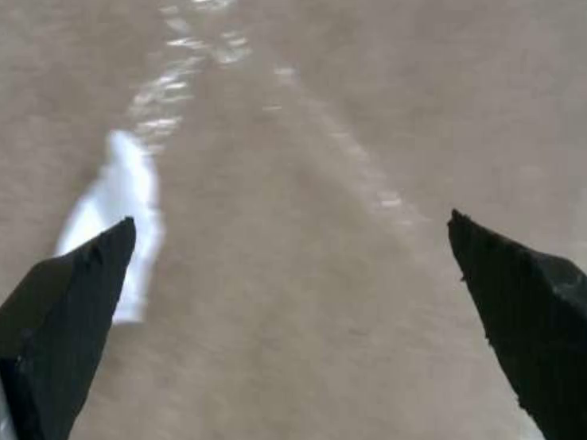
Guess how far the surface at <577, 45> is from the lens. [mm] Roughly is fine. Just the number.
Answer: 559
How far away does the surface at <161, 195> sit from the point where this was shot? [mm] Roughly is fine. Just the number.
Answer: 321
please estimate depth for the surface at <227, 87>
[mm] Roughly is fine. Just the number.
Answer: 350
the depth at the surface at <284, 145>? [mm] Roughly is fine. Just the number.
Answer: 371
